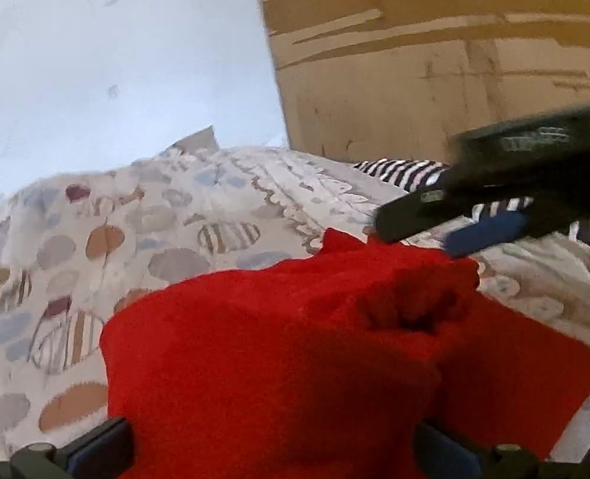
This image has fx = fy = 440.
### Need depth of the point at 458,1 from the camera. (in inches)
about 33.5 inches

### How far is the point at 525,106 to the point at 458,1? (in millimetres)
about 285 millimetres

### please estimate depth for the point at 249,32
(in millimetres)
about 1560 millimetres

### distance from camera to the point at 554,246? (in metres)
about 0.404 metres

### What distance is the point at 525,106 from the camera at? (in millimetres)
about 812 millimetres

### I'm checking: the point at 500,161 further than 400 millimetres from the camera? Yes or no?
no

